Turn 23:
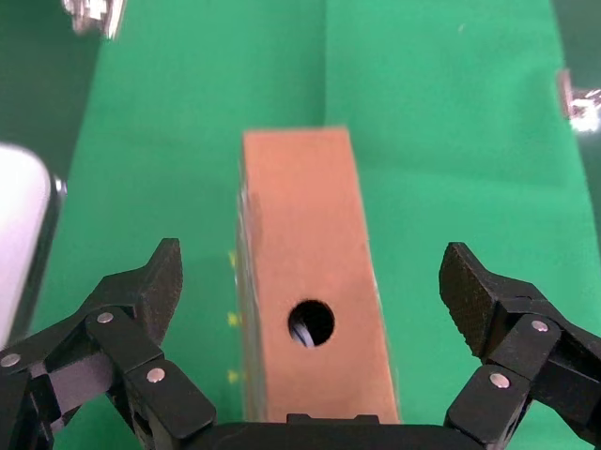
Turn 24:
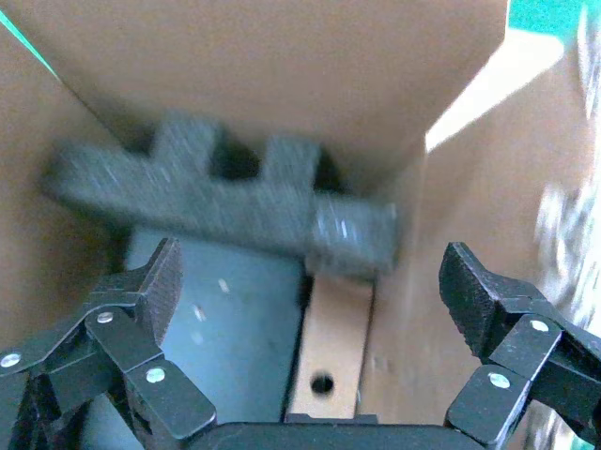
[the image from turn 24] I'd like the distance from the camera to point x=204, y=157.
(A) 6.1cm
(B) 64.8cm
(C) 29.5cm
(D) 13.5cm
C
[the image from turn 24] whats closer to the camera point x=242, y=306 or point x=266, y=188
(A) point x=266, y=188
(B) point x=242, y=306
A
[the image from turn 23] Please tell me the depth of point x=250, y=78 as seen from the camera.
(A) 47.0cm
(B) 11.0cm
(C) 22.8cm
A
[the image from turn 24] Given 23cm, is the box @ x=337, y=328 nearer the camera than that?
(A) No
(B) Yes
A
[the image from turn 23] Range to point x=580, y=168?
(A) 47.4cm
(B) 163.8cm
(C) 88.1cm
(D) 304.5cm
A
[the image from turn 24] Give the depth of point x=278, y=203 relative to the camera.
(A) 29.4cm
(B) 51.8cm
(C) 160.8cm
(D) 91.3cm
A
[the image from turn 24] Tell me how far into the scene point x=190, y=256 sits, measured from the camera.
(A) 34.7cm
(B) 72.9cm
A
